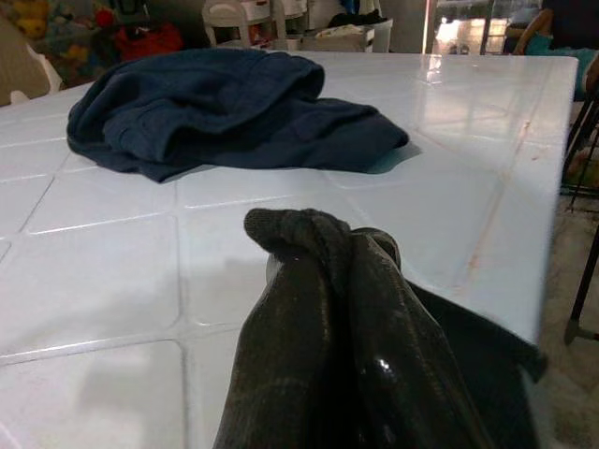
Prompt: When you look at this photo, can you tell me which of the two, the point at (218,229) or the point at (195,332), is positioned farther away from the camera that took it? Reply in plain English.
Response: The point at (218,229) is more distant.

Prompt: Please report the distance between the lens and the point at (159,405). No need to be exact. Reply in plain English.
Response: Approximately 14 centimetres.

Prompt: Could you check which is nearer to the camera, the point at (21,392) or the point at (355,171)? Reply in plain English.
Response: Looks like the point at (21,392).

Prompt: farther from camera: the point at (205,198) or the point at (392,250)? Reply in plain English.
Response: Farther: the point at (205,198)

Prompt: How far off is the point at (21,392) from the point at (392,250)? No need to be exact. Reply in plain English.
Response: Close to 16 centimetres.

